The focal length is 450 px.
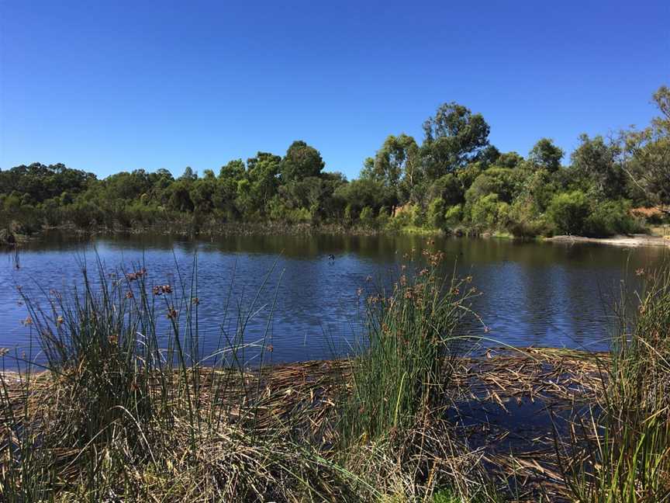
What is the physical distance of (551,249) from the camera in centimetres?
2905

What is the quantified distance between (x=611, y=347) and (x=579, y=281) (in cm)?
1344

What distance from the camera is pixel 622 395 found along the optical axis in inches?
115

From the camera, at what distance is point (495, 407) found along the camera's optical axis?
187 inches

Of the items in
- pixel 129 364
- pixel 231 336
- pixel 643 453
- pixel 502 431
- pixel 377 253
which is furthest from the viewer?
pixel 377 253

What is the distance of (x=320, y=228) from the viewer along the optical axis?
4591 centimetres

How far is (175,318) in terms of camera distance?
115 inches

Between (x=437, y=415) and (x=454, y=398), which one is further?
(x=454, y=398)

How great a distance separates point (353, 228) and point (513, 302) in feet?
109

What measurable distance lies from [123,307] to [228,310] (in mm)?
6996

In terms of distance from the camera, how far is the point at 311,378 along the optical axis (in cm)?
505

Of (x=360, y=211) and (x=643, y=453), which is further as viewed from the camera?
(x=360, y=211)

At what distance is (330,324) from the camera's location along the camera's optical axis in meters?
9.31

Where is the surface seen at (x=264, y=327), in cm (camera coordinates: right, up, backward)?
(-134, -145, -869)

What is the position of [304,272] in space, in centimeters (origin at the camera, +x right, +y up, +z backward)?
(-115, -80, -1706)

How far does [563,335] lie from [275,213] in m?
42.2

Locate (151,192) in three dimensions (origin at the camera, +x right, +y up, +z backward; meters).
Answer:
(-23.85, 7.61, -58.97)

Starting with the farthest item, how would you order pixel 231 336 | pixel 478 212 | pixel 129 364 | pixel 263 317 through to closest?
pixel 478 212
pixel 263 317
pixel 231 336
pixel 129 364

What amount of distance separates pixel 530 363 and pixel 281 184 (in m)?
55.7

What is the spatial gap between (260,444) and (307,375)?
8.93 ft

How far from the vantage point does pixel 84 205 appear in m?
41.5

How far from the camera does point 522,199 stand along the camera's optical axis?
141 feet

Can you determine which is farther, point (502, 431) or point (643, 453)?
point (502, 431)
